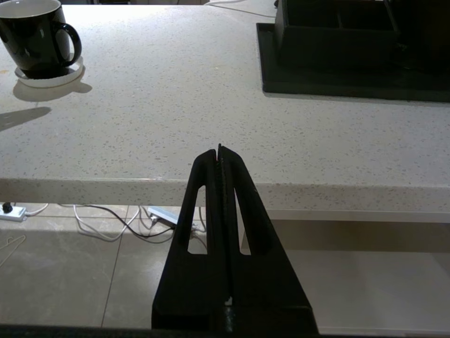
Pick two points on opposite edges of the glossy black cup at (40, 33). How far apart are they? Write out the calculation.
True size: about 8.8 cm
Edge pixels: (8, 51), (64, 21)
Apparent size = sqrt((64 - 8)^2 + (51 - 21)^2) = 64 px
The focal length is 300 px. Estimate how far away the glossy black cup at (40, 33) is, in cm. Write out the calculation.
Distance from the camera = focal length * true size / apparent size = 300 * 8.8 / 64 = 41.2 cm
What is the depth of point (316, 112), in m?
0.359
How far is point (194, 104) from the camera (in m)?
0.381
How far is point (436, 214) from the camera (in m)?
0.294
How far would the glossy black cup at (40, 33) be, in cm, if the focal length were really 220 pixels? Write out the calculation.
Distance from the camera = focal length * true size / apparent size = 220 * 8.8 / 64 = 30.3 cm
